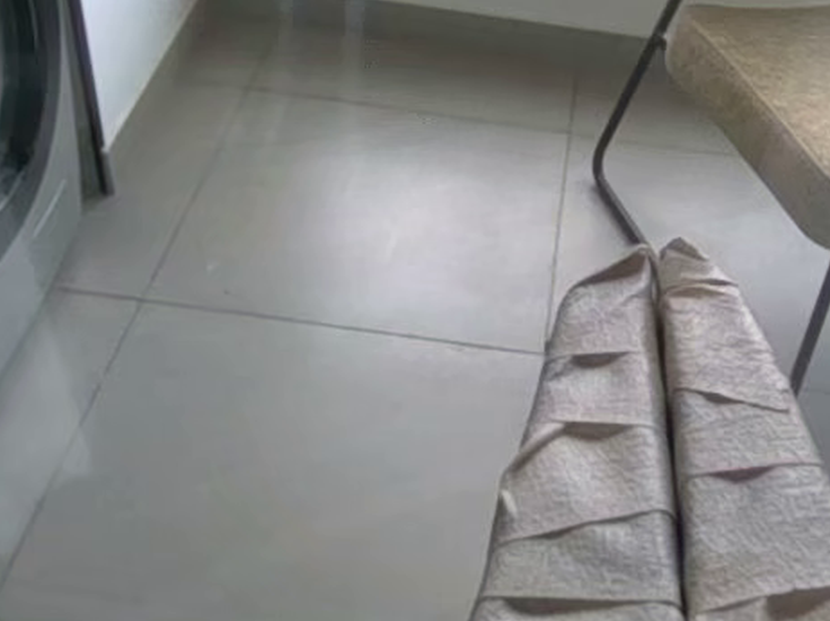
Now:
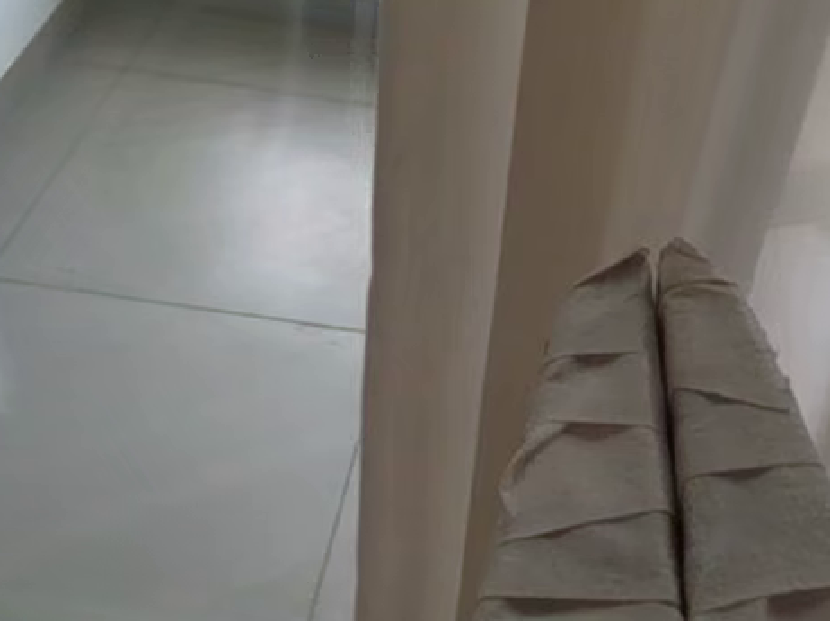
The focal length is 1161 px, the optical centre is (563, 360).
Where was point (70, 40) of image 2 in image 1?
[191, 60]
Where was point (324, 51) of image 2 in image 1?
[439, 68]
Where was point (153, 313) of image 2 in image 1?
[314, 334]
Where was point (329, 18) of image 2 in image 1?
[442, 35]
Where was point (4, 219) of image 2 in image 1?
[154, 241]
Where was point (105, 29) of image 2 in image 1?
[222, 48]
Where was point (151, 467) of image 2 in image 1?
[337, 489]
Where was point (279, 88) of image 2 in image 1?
[403, 106]
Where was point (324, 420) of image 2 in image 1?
[497, 440]
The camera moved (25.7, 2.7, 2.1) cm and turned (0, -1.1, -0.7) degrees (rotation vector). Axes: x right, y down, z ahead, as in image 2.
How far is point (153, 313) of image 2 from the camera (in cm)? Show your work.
Match in image 1: (314, 334)
Lens distortion: small
With the camera's turn undone = (314, 334) rotated by (0, 1.1, 0.7) degrees = (338, 331)
Disparity in x = 338 - 153 = 185 px
Pixels from centre = 338 - 563 = -225 px
Depth = (focal length × move right - pixels from centre × move ahead) / disparity = (1161 × 25.7 - (-225) × 2.1) / 185 = (29837.7 - (-472.5)) / 185 = 30310.2 / 185 = 163.8 cm
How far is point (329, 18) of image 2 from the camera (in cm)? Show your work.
Match in image 1: (442, 35)
Lens distortion: small
With the camera's turn undone = (442, 35) rotated by (0, 1.1, 0.7) degrees = (468, 34)
Disparity in x = 468 - 329 = 139 px
Pixels from centre = 468 - 563 = -95 px
Depth = (focal length × move right - pixels from centre × move ahead) / disparity = (1161 × 25.7 - (-95) × 2.1) / 139 = (29837.7 - (-199.5)) / 139 = 30037.2 / 139 = 216.1 cm
